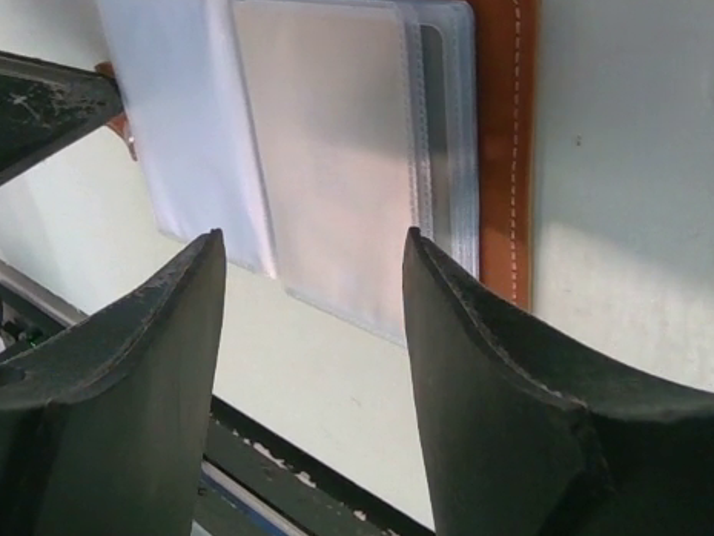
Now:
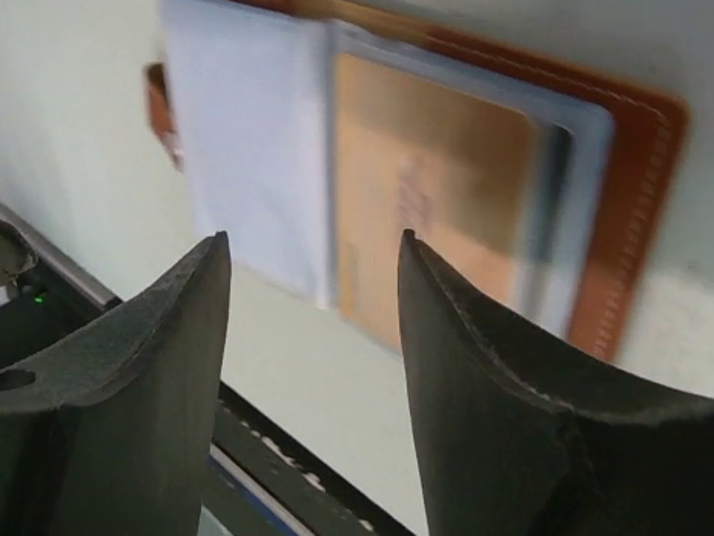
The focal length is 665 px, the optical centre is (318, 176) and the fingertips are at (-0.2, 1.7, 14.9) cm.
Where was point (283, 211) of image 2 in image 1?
[221, 181]
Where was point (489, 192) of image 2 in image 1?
[380, 110]
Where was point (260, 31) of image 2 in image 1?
[176, 4]
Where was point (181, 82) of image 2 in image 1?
[122, 69]
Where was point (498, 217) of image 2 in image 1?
[392, 130]
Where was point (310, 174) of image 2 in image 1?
[236, 135]
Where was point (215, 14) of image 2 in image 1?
out of view
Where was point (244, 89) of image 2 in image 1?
[172, 64]
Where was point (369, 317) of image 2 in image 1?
[310, 277]
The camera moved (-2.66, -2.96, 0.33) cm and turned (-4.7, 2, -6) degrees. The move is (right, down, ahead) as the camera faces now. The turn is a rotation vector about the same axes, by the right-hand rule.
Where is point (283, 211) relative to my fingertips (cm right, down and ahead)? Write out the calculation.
Same point in image 1: (221, 181)
Lens distortion: small
Without the rotation = (221, 181) rotated by (4.7, -2, 6) degrees = (200, 115)
Disparity in y = 115 - 211 = -96 px
Pixels from centre = 115 - 176 = -61 px
Depth = (focal length * move down - pixels from centre * move ahead) / disparity = (665 * (-2.96) - (-61) * 0.33) / (-96) = (-1968.4 - (-20.13)) / (-96) = -1948.27 / (-96) = 20.3 cm
Right of the camera = (x - centre x) * depth / focal length = (283 - 318) * 20.3 / 665 = -1.1 cm
Down from the camera = (y - centre y) * depth / focal length = (211 - 176) * 20.3 / 665 = 1.1 cm
From the fingertips = (right, down, depth) - fingertips = (-1.1, 1.1, 20.3) - (-0.2, 1.7, 14.9) = (-0.9, -0.6, 5.4) cm
Between the fingers? no
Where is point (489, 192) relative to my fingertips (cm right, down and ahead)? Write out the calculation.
Same point in image 1: (380, 110)
Lens distortion: small
Without the rotation = (380, 110) rotated by (4.7, -2, 6) degrees = (367, 60)
Disparity in y = 60 - 192 = -132 px
Pixels from centre = 60 - 176 = -116 px
Depth = (focal length * move down - pixels from centre * move ahead) / disparity = (665 * (-2.96) - (-116) * 0.33) / (-132) = (-1968.4 - (-38.28)) / (-132) = -1930.12 / (-132) = 14.6 cm
Right of the camera = (x - centre x) * depth / focal length = (489 - 318) * 14.6 / 665 = 3.8 cm
Down from the camera = (y - centre y) * depth / focal length = (192 - 176) * 14.6 / 665 = 0.4 cm
From the fingertips = (right, down, depth) - fingertips = (3.8, 0.4, 14.6) - (-0.2, 1.7, 14.9) = (4.0, -1.3, -0.3) cm
Between the fingers? maybe
